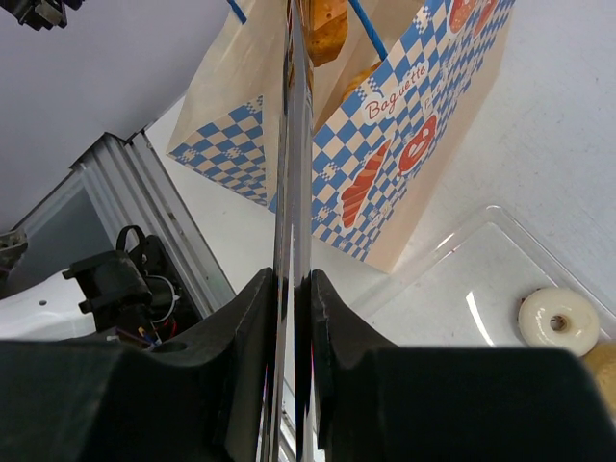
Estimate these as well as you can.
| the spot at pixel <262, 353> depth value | 10.0 cm |
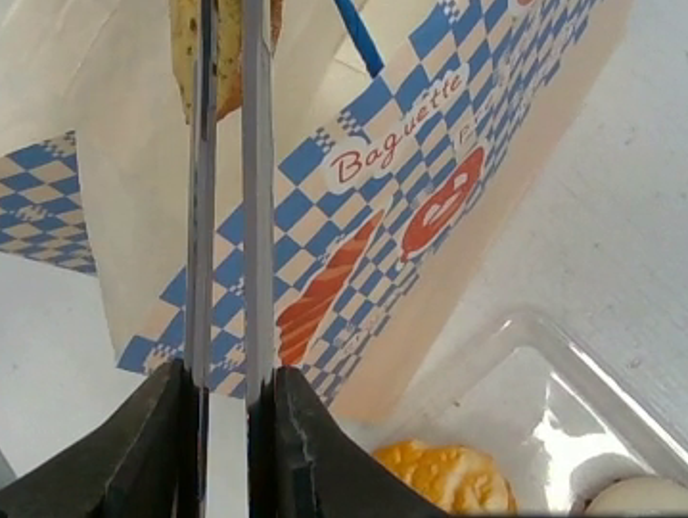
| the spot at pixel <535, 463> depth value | 42.9 cm |
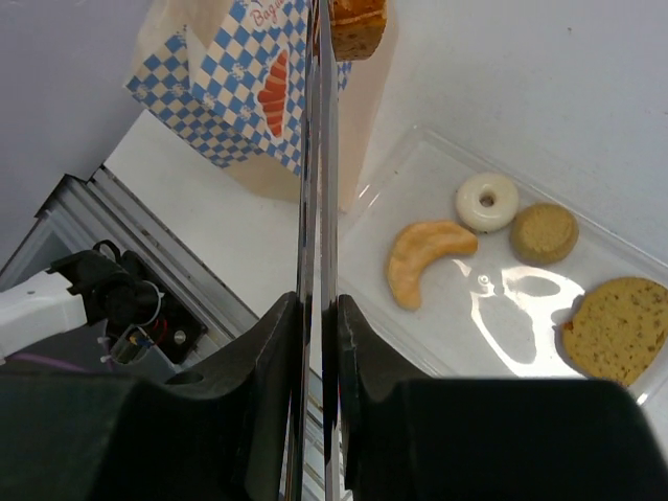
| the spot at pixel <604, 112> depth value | 47.1 cm |
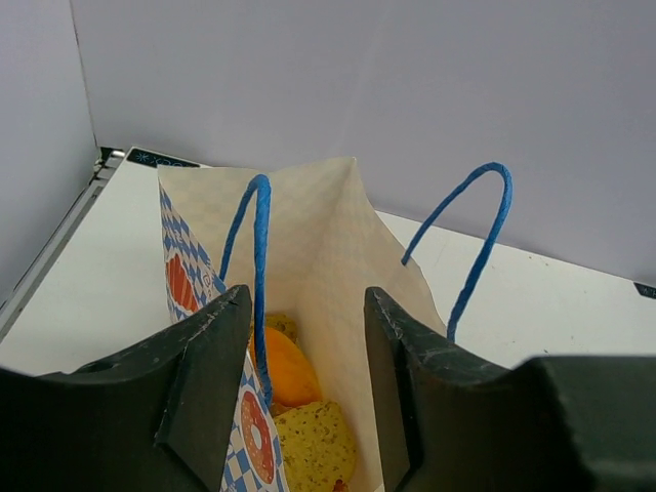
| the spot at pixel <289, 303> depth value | 46.9 cm |
